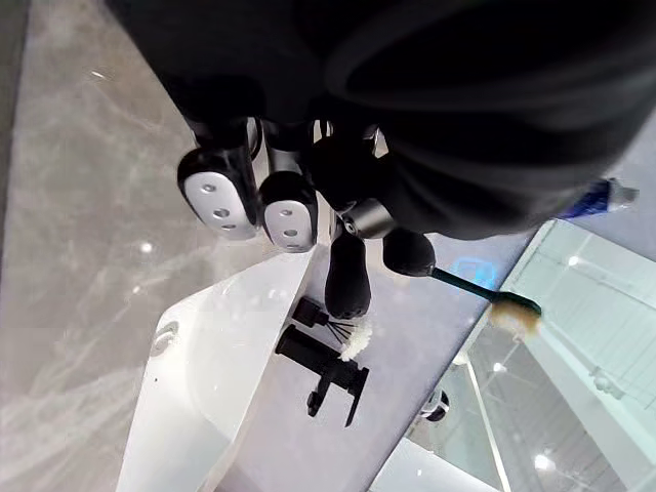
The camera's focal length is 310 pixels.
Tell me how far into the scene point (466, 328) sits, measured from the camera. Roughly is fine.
I'd say 60 centimeters.
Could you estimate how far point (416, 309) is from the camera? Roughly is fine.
Estimated at 62 centimeters.
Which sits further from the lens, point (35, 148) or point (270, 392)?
Point (270, 392) lies farther out.
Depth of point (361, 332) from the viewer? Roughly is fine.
It's roughly 60 centimeters from the lens.
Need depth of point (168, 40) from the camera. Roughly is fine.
About 6 centimeters from the camera.
